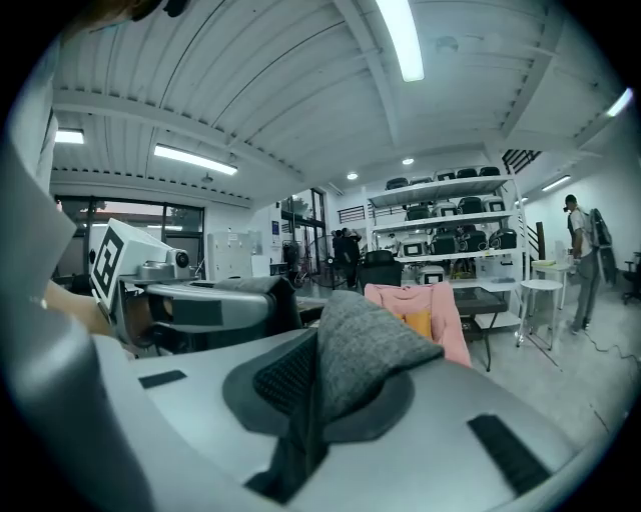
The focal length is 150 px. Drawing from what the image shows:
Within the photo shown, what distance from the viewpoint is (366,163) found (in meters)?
2.329

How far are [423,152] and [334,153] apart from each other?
1513 millimetres

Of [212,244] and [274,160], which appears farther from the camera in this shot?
[212,244]

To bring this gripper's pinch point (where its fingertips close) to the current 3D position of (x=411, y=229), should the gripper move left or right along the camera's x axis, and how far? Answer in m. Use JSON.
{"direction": "right", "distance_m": 1.359}

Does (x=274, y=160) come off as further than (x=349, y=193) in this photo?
No

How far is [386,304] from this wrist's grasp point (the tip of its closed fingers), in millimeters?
1130

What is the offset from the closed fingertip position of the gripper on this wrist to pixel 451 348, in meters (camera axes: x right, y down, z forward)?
(0.711, 0.454, 0.493)

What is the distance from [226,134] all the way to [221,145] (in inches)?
7.33

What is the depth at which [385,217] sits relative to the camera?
6785mm

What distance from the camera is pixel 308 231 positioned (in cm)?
623.4

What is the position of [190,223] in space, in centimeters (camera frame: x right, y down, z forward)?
(-327.2, -81.3, 302.4)

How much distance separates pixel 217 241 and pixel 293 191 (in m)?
2.037

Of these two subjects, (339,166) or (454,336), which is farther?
(339,166)

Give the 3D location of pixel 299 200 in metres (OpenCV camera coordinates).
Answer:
(-0.935, -2.321, 6.051)

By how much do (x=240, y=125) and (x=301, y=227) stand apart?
15.289 feet

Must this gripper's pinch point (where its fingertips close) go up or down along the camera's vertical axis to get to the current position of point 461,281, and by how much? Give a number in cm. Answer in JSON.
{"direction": "down", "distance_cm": 29.0}

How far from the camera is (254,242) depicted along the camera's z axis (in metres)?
3.899

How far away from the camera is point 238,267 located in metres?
3.283

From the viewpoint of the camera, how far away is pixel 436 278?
5.263ft

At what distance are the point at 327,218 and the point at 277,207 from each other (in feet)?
7.334

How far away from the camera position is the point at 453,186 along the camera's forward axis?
1405mm

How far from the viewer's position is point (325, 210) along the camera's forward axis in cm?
648.8

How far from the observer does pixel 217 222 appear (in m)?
3.348

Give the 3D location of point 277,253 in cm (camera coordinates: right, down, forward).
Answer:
(-149.7, -8.7, 497.2)

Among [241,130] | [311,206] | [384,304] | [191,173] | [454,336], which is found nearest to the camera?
[454,336]

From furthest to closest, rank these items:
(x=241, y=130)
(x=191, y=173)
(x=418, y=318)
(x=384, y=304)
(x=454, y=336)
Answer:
(x=191, y=173) → (x=241, y=130) → (x=384, y=304) → (x=418, y=318) → (x=454, y=336)

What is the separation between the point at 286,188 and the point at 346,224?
3.783m
